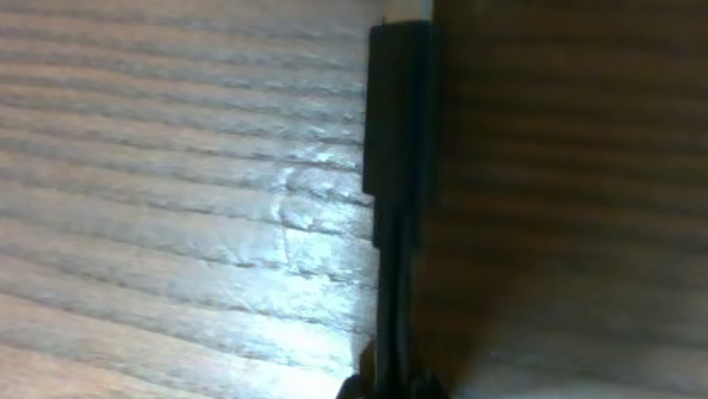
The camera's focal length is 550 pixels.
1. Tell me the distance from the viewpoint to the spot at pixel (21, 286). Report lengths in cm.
Roughly 11.0cm.
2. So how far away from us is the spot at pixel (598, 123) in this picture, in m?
Roughly 0.074m.
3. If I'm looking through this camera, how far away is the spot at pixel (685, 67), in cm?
Roughly 6.9cm.
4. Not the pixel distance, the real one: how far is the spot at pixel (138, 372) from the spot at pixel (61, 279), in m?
Roughly 0.023m.
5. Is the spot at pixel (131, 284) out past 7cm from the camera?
Yes.
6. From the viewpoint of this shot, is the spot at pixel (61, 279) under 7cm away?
No.
